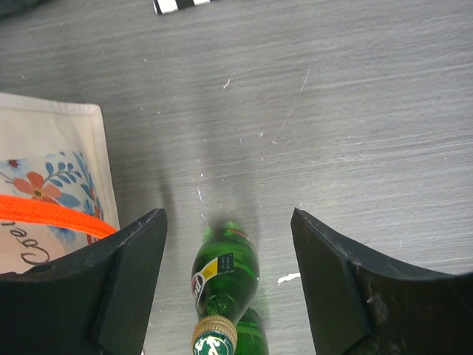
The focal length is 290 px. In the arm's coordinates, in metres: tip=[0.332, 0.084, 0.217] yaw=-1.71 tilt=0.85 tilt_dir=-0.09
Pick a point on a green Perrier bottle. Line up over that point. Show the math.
Green Perrier bottle: pixel (225, 269)
Going straight down, the gripper lands at: (239, 190)
Error right in the picture ~ -0.008 m
Error up in the picture ~ -0.059 m
Picture right, in the arm's axes = (cos(yaw), sin(yaw)) = (cos(-1.71), sin(-1.71)) = (-0.139, -0.990)
Picture up, in the arm's axes = (-sin(yaw), cos(yaw)) = (0.990, -0.139)
Move = error right * picture right + error up * picture up = -0.008 * (-0.139, -0.990) + (-0.059) * (0.990, -0.139) = (-0.057, 0.016) m
New position = tip + move = (0.332, 0.084) + (-0.057, 0.016) = (0.275, 0.100) m
Length of the move = sqrt((-0.057)**2 + 0.016**2) = 0.059 m
Lined up before moving (within 0.02 m)? 0.059 >= 0.02, so no
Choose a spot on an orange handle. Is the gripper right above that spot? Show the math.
Orange handle: pixel (15, 208)
Going straight down, the gripper lands at: (239, 190)
Error right in the picture ~ -0.126 m
Error up in the picture ~ 0.000 m
Picture right, in the arm's axes = (cos(yaw), sin(yaw)) = (cos(-1.71), sin(-1.71)) = (-0.139, -0.990)
Picture up, in the arm's axes = (-sin(yaw), cos(yaw)) = (0.990, -0.139)
Move = error right * picture right + error up * picture up = -0.126 * (-0.139, -0.990) + 0.000 * (0.990, -0.139) = (0.018, 0.125) m
New position = tip + move = (0.332, 0.084) + (0.018, 0.125) = (0.350, 0.209) m
Length of the move = sqrt(0.018**2 + 0.125**2) = 0.126 m
Lined up (within 0.02 m)? 0.126 >= 0.02, so no
